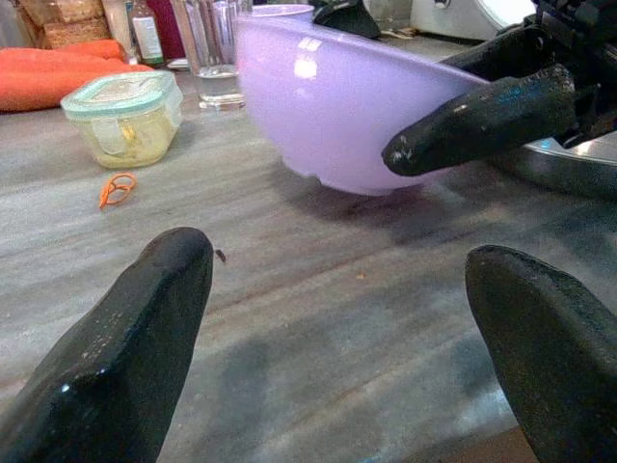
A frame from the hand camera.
In this image, the depth of the bowl at (336, 107) is roughly 14.9 cm.
In this image, the depth of the spot at (207, 436) is roughly 11.0 cm.
In this image, the depth of the spot at (406, 296) is roughly 15.1 cm.
In this image, the depth of the spot at (20, 343) is roughly 14.1 cm.
In this image, the depth of the spot at (581, 32) is roughly 13.5 cm.
